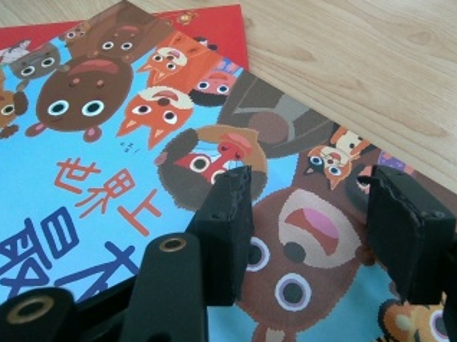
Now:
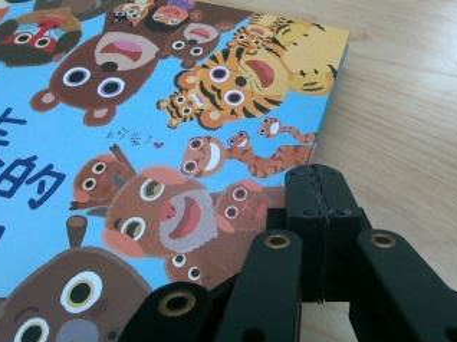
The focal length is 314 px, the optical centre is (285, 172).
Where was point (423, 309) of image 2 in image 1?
on the gripper
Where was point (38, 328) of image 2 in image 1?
out of view
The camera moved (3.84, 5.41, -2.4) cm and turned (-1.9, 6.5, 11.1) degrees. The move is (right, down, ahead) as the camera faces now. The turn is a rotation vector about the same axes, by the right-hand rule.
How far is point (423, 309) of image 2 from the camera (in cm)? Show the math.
In image 1: it moves with the camera, so can't triangulate
Depth: about 4.9 cm
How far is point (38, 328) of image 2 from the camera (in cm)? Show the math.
In image 1: out of view, so can't triangulate
Depth: about 8.2 cm
